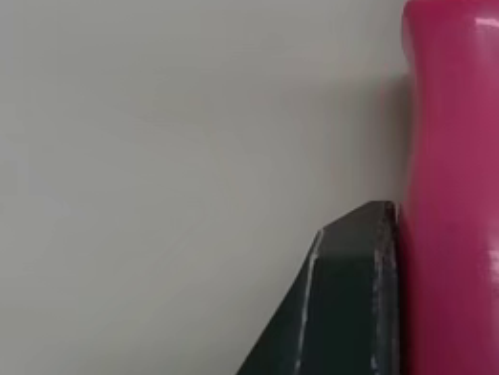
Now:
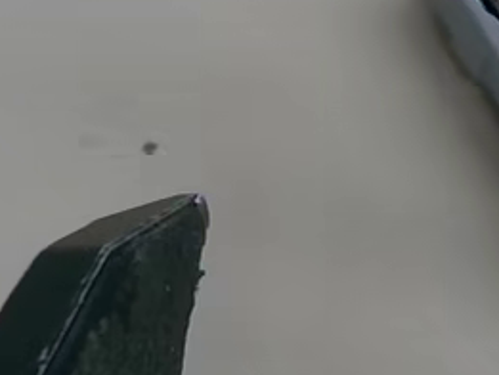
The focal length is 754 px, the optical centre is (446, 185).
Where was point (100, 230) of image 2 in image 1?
on the gripper
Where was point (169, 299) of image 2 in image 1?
on the gripper
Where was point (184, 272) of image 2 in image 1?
on the gripper
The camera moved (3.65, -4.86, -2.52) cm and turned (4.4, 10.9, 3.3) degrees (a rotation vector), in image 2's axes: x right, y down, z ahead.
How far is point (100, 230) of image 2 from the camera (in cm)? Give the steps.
Same point in image 1: it moves with the camera, so can't triangulate
Estimated depth ≈ 7.7 cm
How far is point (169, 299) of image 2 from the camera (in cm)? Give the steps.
Same point in image 1: it moves with the camera, so can't triangulate
Estimated depth ≈ 8.4 cm
